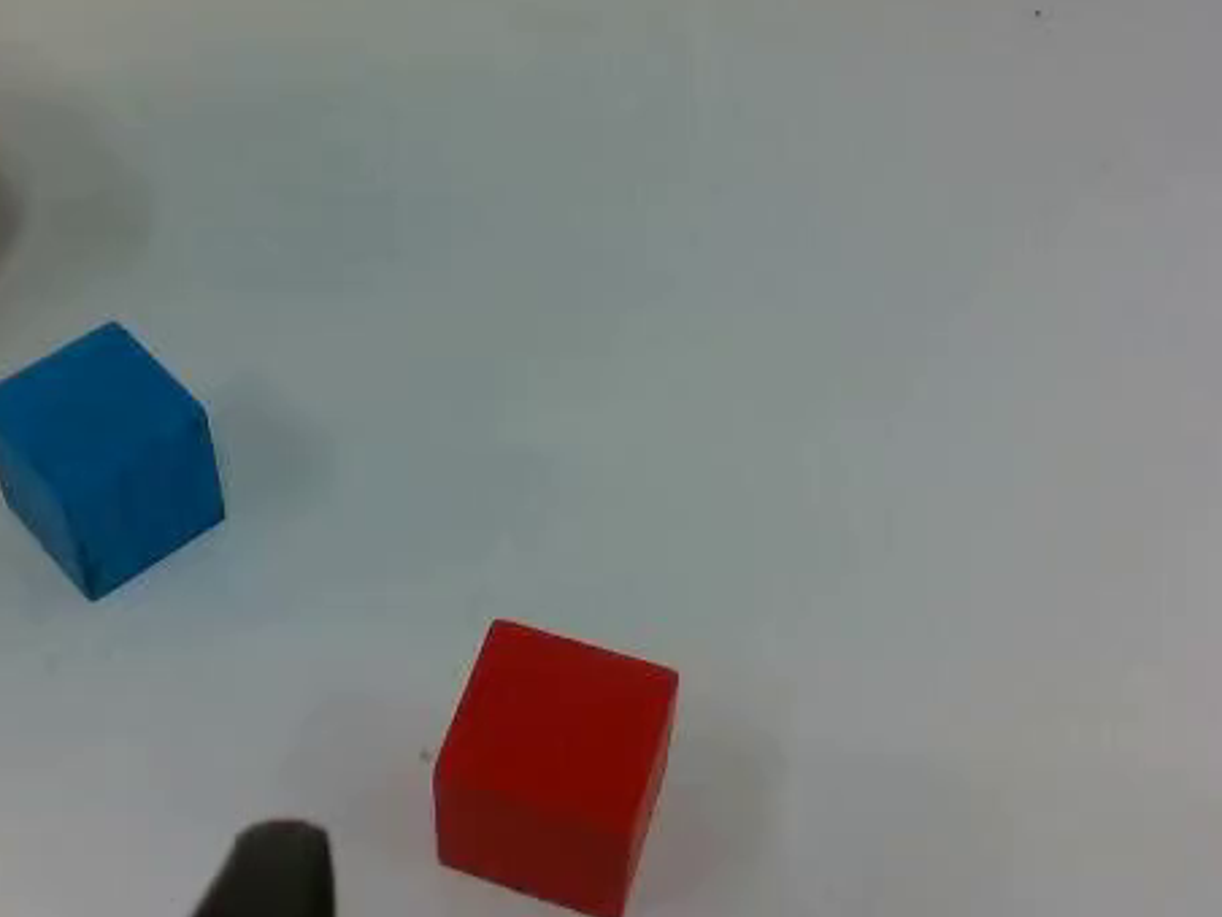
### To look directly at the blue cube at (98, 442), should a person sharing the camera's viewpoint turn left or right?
left

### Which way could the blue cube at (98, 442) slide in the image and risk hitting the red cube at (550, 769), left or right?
right

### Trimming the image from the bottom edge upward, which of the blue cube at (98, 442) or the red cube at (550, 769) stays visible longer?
the blue cube

